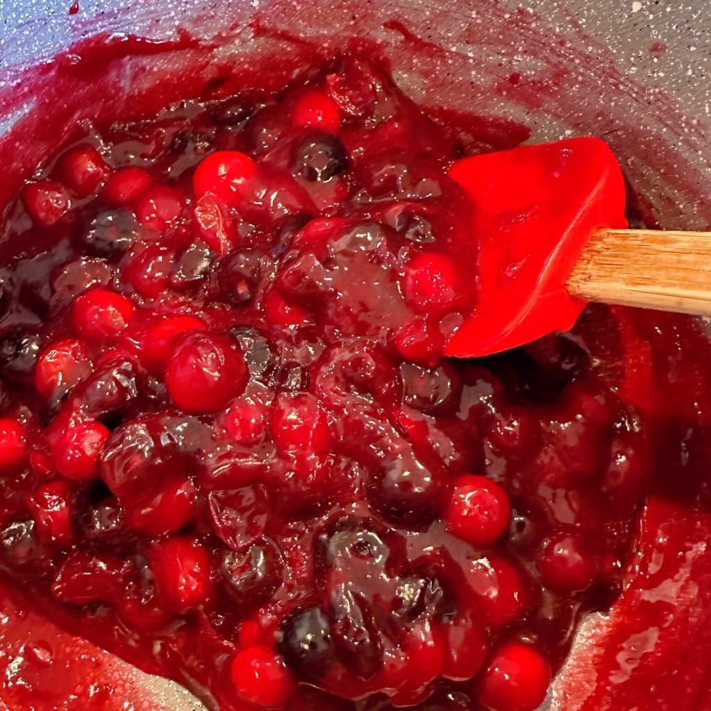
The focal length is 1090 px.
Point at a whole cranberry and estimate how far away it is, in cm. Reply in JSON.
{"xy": [205, 372], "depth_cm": 22.0}
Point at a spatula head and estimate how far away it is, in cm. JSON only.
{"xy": [533, 236], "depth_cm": 23.5}
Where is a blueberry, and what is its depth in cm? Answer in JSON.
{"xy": [307, 642], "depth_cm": 22.4}
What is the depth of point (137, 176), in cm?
26.1
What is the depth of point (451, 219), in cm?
24.6
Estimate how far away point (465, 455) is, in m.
0.24
